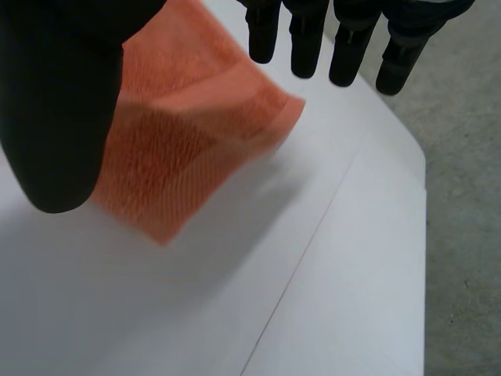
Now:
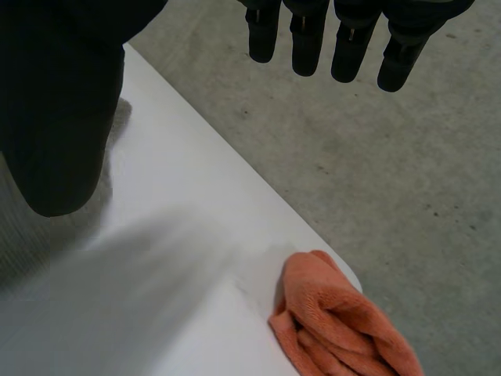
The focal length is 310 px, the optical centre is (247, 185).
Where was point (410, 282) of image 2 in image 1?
[494, 160]
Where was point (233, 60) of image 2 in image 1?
out of view
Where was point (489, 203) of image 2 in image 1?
out of view
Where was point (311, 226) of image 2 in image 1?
[372, 88]
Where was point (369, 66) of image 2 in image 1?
out of view
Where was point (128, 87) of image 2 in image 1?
out of view
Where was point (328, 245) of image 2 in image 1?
[392, 112]
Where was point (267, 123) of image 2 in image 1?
out of view
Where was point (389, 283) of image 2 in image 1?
[464, 161]
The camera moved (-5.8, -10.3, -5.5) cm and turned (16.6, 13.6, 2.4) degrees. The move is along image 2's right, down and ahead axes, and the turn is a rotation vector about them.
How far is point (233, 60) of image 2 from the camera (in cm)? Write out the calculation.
Match in image 1: out of view, so can't triangulate
Depth by eye: about 65.8 cm
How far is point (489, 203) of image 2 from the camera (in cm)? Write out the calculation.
Match in image 1: out of view, so can't triangulate
Depth by eye: about 60.1 cm
